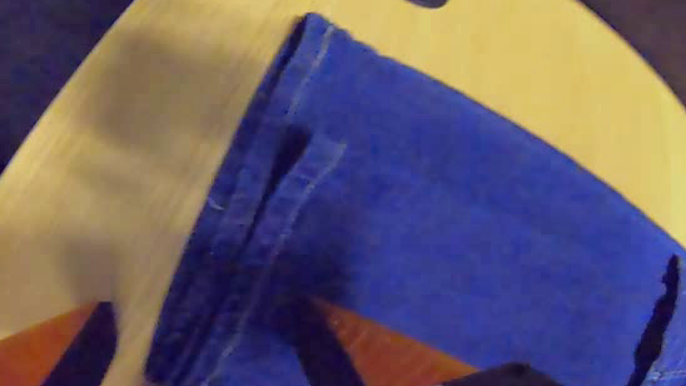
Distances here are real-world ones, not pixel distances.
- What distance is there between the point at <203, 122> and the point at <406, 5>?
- 15.5 cm.
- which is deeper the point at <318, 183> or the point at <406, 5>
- The point at <406, 5>.
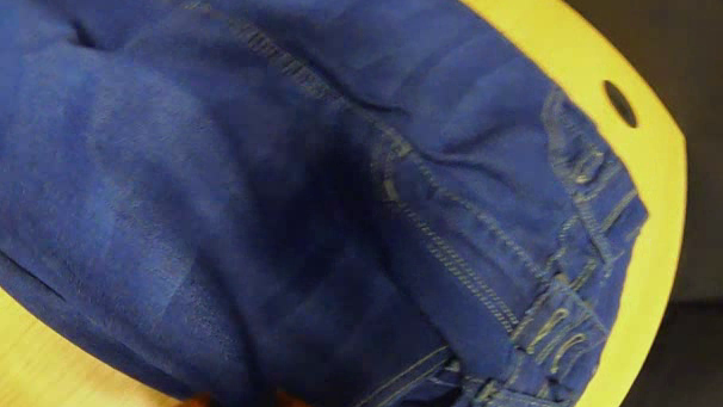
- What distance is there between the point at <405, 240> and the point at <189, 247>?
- 8.8 cm.
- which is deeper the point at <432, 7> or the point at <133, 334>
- The point at <432, 7>.
